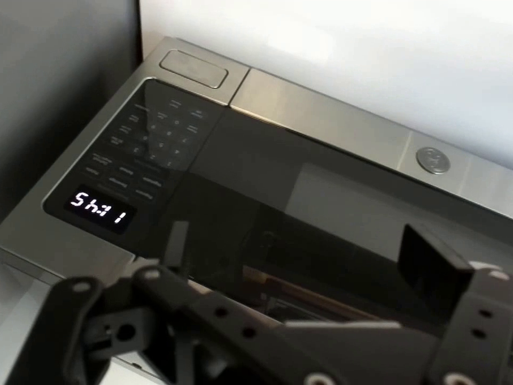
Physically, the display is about 2 in in length.
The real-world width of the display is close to 1 in.
